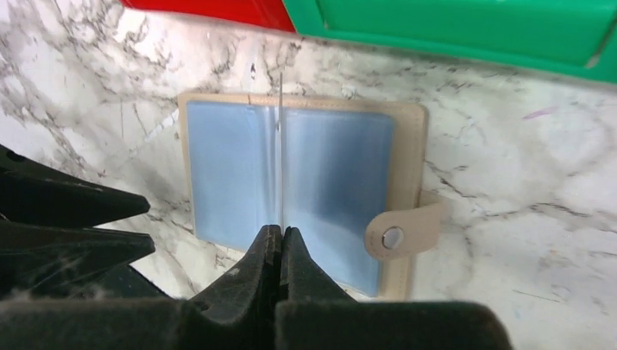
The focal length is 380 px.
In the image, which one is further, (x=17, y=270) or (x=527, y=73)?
(x=17, y=270)

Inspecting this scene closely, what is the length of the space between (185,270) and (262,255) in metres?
0.215

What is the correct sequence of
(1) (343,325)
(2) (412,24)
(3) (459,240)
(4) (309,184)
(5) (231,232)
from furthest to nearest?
(5) (231,232) > (4) (309,184) > (3) (459,240) > (2) (412,24) > (1) (343,325)

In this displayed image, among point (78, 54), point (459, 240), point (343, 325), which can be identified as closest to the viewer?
point (343, 325)

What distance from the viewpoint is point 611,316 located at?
0.152 m

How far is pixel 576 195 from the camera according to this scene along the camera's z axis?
0.149 metres

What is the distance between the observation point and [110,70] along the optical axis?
0.942ft

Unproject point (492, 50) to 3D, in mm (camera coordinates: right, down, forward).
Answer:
(59, -40, 124)

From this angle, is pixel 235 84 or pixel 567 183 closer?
pixel 567 183

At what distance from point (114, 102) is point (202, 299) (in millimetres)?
267

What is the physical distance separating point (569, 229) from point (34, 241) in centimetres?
24.4

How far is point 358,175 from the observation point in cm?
19.1

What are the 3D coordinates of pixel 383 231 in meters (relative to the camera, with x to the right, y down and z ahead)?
(0.031, 0.024, 0.158)

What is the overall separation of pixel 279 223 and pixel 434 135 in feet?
0.343

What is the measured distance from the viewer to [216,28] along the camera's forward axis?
0.223 m

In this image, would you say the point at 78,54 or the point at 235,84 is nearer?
the point at 235,84

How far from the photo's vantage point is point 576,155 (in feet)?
0.479

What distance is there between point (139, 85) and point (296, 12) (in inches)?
6.77

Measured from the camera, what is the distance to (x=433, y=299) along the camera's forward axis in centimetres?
19.0

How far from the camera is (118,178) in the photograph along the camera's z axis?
0.317m

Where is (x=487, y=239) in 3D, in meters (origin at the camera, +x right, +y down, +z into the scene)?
(0.081, 0.029, 0.170)

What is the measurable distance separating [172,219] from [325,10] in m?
0.209

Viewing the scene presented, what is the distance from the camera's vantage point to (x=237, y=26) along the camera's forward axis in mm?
215
